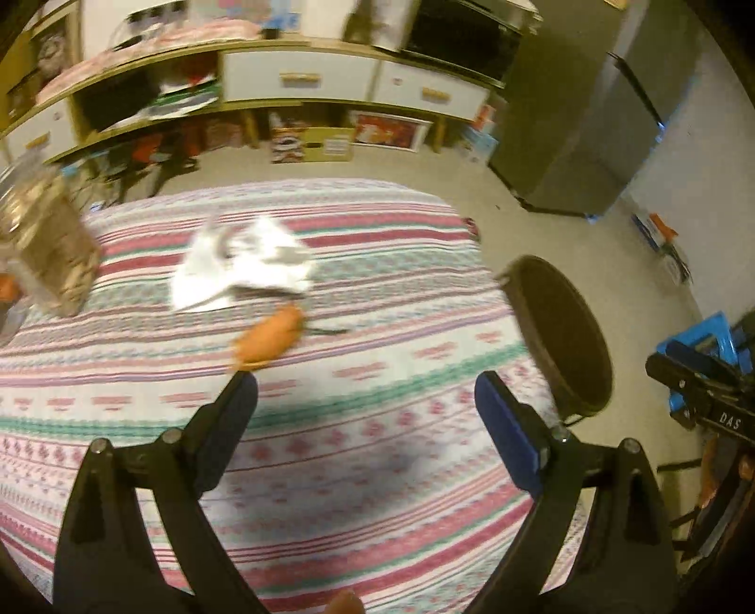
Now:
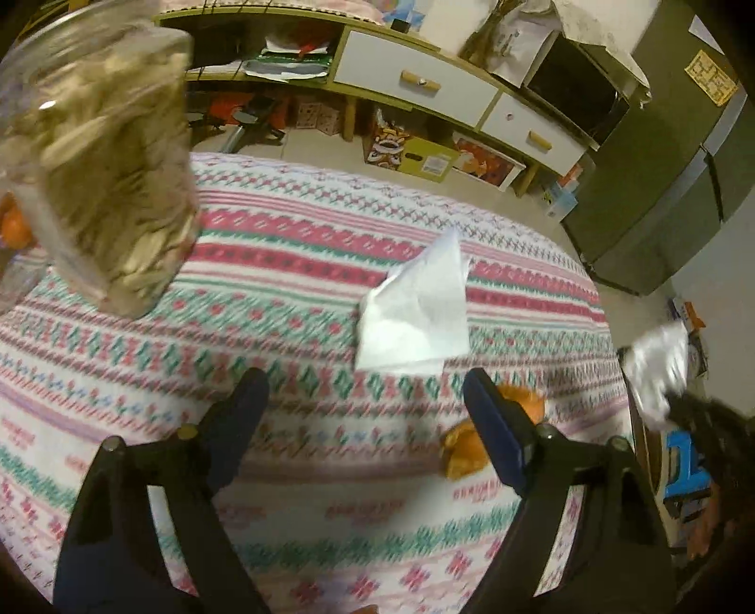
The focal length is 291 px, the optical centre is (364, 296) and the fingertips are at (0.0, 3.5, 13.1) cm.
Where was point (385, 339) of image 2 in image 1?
[186, 289]
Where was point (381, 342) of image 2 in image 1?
[185, 291]
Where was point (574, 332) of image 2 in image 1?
[397, 254]
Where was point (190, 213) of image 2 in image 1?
[94, 251]
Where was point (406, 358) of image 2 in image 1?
[202, 297]
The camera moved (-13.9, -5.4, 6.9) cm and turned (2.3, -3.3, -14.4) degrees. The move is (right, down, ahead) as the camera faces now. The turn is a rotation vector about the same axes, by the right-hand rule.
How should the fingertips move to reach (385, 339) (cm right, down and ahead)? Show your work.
Match in image 1: (186, 289)
Lens distortion: too large to triangulate
Estimated depth: about 14.2 cm
Right of the camera = (x - centre x) * depth / focal length = (385 - 364) * 14.2 / 291 = 1.0 cm
Down from the camera = (y - centre y) * depth / focal length = (339 - 296) * 14.2 / 291 = 2.1 cm
Offset = (right, down, depth) - fingertips = (1.0, 2.1, 14.2) - (0.0, 3.5, 13.1) = (1.0, -1.4, 1.1) cm
Is that point where the fingertips would close? maybe
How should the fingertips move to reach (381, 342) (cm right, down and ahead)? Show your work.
Match in image 1: (185, 291)
Lens distortion: too large to triangulate
Estimated depth: about 14.2 cm
Right of the camera = (x - centre x) * depth / focal length = (381 - 364) * 14.2 / 291 = 0.8 cm
Down from the camera = (y - centre y) * depth / focal length = (342 - 296) * 14.2 / 291 = 2.2 cm
Offset = (right, down, depth) - fingertips = (0.8, 2.2, 14.2) - (0.0, 3.5, 13.1) = (0.8, -1.3, 1.1) cm
Is that point where the fingertips would close? maybe
